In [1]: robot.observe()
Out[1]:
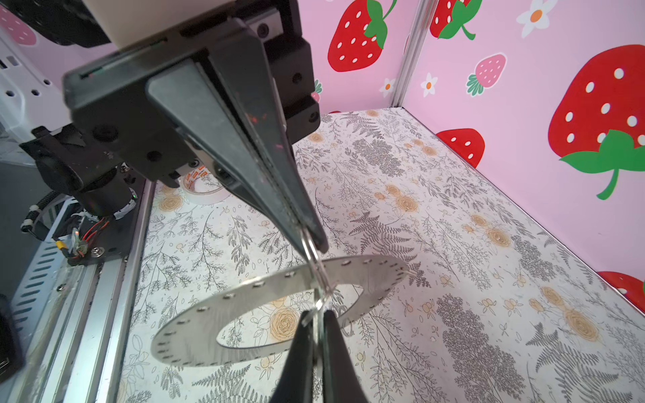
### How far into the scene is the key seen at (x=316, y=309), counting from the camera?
89 millimetres from the camera.

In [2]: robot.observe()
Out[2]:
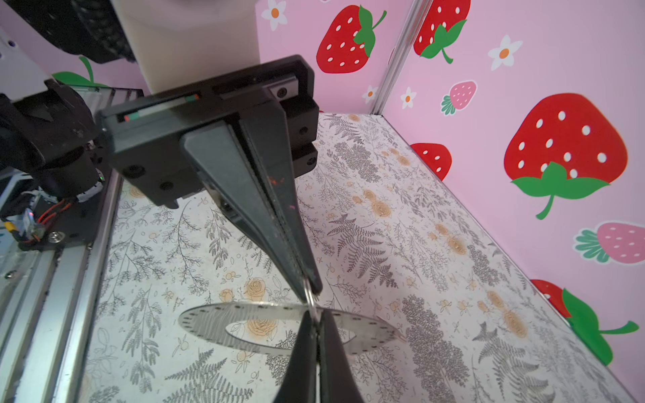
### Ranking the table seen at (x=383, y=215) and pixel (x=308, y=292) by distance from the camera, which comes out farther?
The table seen at (x=383, y=215).

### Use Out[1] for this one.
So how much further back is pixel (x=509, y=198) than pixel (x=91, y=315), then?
My estimate is 237 millimetres.

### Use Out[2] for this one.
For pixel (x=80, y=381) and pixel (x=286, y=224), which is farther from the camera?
I'd go with pixel (x=80, y=381).

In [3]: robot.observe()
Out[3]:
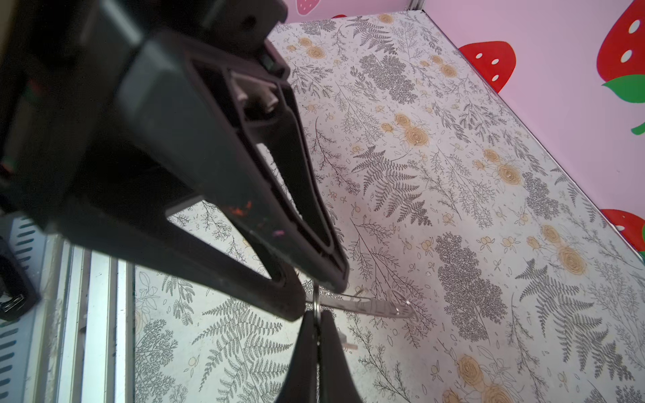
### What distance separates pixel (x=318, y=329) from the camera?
Close to 81 millimetres.

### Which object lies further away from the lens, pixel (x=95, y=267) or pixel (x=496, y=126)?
Looks like pixel (x=496, y=126).

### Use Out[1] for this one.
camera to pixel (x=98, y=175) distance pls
316 millimetres, roughly.

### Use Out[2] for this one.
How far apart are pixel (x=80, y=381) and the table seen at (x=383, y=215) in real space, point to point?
That's roughly 479 millimetres.

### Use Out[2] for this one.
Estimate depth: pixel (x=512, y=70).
Close to 488 millimetres.

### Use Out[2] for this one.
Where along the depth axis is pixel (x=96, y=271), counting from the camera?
Pixel (x=96, y=271) sits about 291 millimetres away.

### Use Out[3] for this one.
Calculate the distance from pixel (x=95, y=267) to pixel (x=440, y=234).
Roughly 467 millimetres in a straight line.

